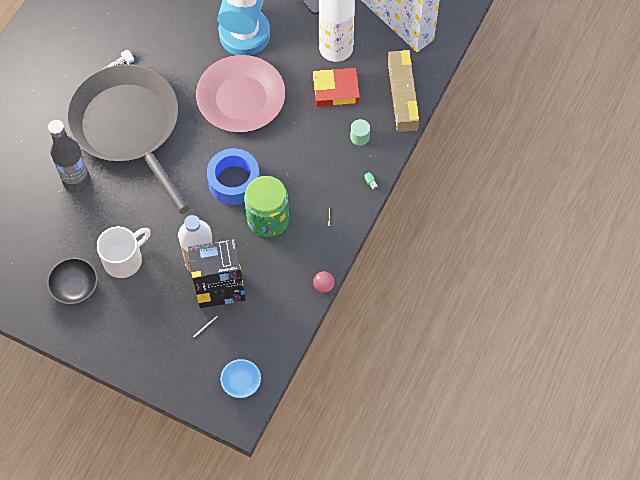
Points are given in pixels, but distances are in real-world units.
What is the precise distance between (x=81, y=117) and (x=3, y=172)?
0.206m

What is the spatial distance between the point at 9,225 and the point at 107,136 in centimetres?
28.6

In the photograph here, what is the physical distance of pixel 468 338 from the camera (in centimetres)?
332.6

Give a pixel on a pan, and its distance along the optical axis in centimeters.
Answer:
(125, 118), 280.4 centimeters

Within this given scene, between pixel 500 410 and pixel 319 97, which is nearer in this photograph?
pixel 319 97

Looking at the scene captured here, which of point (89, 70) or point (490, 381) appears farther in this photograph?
point (490, 381)

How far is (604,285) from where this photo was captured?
11.106ft

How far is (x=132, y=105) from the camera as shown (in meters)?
2.817

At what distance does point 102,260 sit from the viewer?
8.535ft

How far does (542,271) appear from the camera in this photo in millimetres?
3403

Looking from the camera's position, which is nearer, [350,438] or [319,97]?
[319,97]

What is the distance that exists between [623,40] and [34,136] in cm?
178.5

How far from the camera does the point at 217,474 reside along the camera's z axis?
3.181 meters

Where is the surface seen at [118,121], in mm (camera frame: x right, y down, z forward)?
(-439, -258, 2801)

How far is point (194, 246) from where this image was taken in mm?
2502

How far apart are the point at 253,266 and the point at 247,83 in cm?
43.9

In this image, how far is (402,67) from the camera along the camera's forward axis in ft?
9.212

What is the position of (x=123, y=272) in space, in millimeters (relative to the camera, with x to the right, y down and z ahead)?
(-402, 66, 2627)
